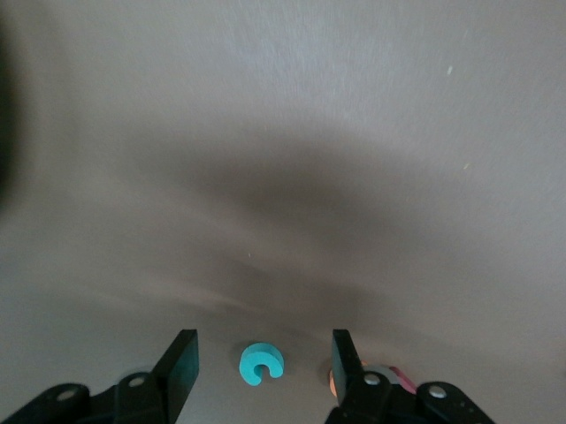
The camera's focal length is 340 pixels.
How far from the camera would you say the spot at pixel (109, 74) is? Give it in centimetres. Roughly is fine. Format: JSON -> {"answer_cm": 16}
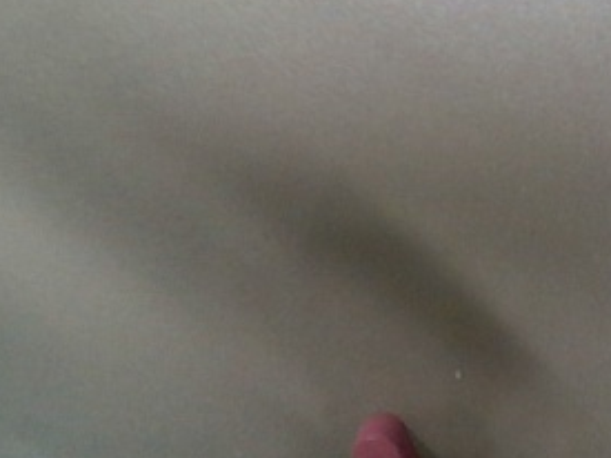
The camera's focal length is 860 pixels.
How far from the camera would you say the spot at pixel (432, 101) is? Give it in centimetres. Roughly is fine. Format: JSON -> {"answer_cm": 13}
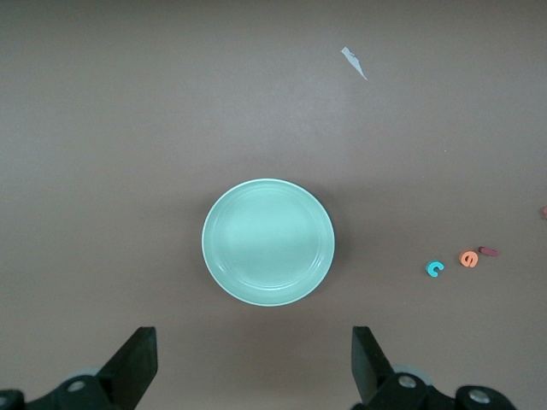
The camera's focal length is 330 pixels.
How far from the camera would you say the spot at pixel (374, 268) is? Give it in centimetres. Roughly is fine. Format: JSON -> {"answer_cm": 52}
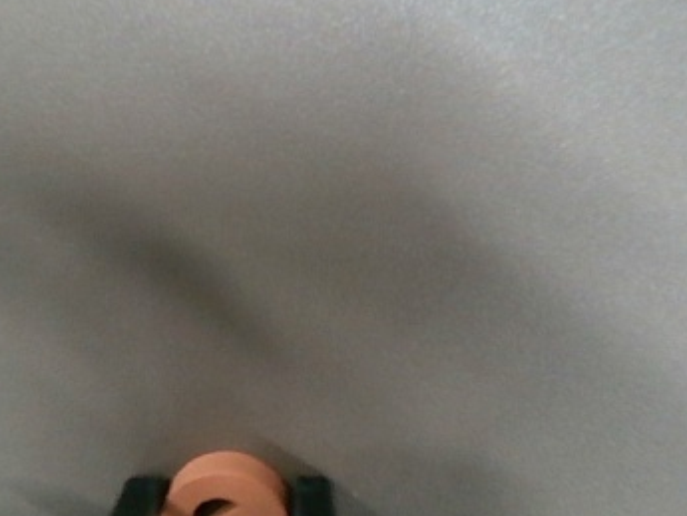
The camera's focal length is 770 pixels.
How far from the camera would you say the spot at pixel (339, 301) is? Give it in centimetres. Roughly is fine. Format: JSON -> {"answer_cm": 14}
